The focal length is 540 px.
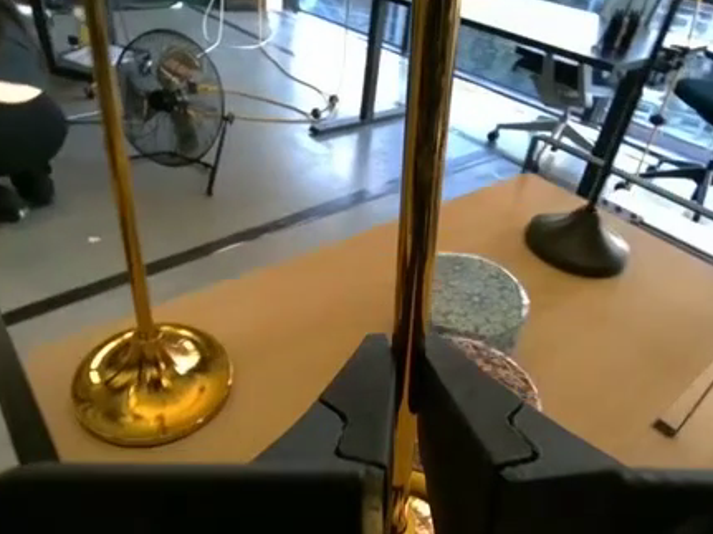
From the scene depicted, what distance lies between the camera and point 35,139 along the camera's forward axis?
183.8cm

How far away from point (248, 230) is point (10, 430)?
194.4 cm

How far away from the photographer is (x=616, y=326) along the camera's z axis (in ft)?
1.01

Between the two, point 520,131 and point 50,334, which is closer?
point 50,334

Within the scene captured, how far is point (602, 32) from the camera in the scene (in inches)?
73.56

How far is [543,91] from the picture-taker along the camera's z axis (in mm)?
2655

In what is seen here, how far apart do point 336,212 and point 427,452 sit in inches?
86.69

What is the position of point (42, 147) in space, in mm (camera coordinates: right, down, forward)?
(-1117, -423, 1874)

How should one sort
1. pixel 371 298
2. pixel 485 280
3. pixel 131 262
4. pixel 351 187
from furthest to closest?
pixel 351 187 > pixel 371 298 > pixel 485 280 > pixel 131 262

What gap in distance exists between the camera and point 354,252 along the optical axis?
0.34 metres

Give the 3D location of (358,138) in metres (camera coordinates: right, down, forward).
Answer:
(0.008, -0.701, 2.911)

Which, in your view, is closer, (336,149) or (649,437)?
(649,437)

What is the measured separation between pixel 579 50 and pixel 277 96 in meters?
1.89

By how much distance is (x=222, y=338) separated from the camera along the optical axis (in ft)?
0.87

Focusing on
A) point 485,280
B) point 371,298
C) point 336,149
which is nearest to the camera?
point 485,280

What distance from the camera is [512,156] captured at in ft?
9.49

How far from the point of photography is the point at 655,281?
35.1cm

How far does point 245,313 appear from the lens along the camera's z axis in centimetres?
28.1

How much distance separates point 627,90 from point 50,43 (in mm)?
2836

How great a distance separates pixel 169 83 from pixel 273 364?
2212 mm

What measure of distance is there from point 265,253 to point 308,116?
4.283ft

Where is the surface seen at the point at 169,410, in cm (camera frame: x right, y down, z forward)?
(-7.6, 5.9, 21.7)

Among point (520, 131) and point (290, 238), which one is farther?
point (520, 131)
